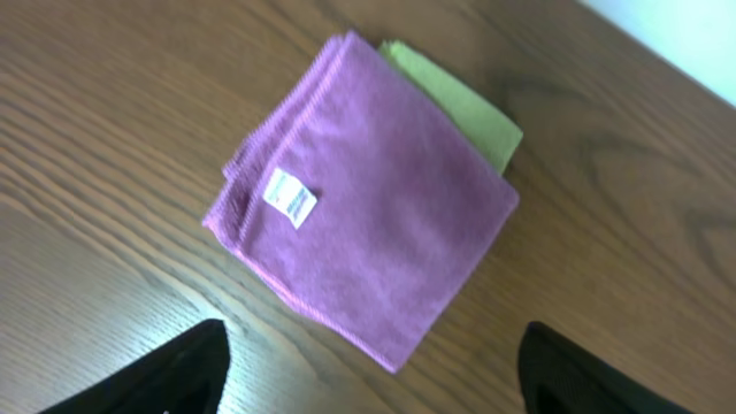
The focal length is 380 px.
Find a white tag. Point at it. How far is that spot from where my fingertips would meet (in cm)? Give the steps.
Where the fingertips would meet: pixel (367, 340), depth ≈ 9.5 cm
White tag: pixel (288, 194), depth ≈ 22.1 cm
Ahead = object depth - fingertip depth = 22.1 - 9.5 = 12.6 cm
Right of the fingertips ≈ -4.8 cm
Down from the fingertips ≈ -4.1 cm
Total distance = sqrt(ahead^2 + right^2 + down^2) = sqrt(12.6^2 + (-4.8)^2 + (-4.1)^2) = 14.1 cm
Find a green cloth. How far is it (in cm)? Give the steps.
Pixel: (481, 121)
Edge pixels: (401, 42), (512, 154)
Span in the image = sqrt((512 - 401)^2 + (154 - 42)^2) = 158 px
Real span ≈ 10.8 cm
Depth = focal length * real span / span in the image = 380 * 10.8 / 158 = 26.0 cm
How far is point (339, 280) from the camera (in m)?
0.22
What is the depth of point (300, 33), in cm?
27.0
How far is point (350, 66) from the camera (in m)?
0.21
